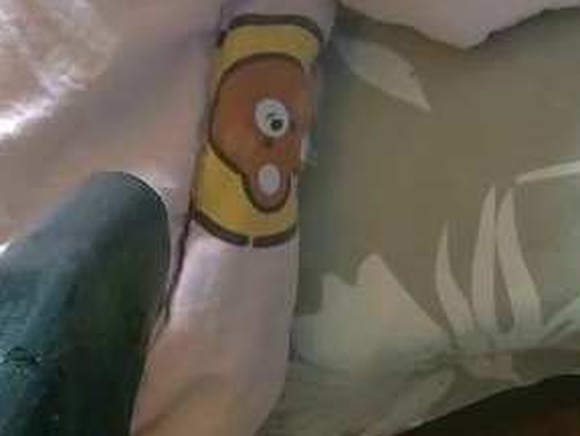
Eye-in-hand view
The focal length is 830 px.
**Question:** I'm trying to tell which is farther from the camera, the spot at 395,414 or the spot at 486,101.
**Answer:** the spot at 395,414

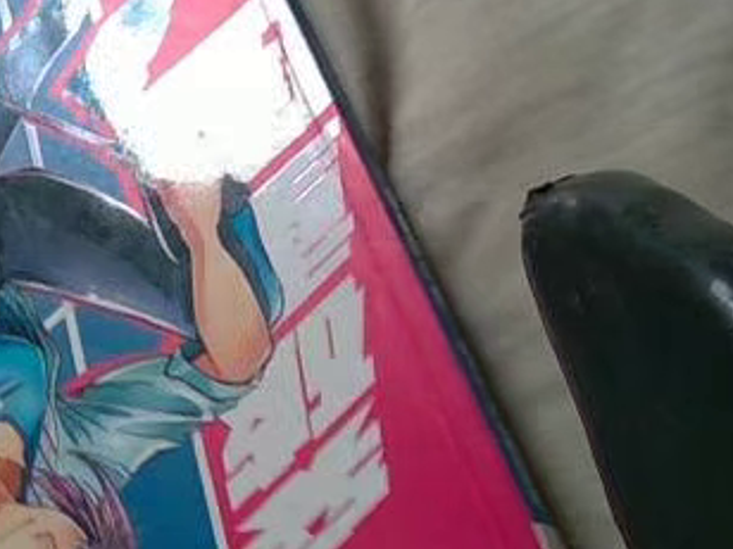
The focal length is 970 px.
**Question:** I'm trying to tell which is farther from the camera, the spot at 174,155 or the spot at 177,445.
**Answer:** the spot at 174,155

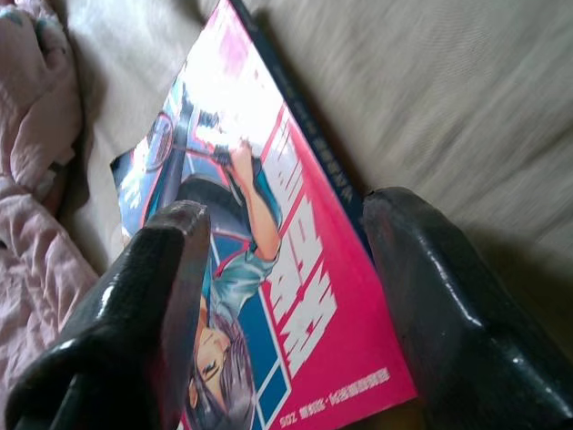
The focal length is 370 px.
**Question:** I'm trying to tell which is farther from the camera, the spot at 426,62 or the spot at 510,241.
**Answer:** the spot at 426,62

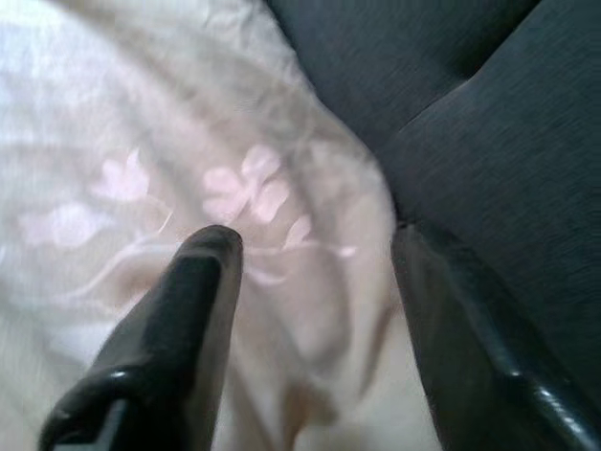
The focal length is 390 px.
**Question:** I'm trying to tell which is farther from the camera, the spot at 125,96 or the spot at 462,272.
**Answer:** the spot at 125,96

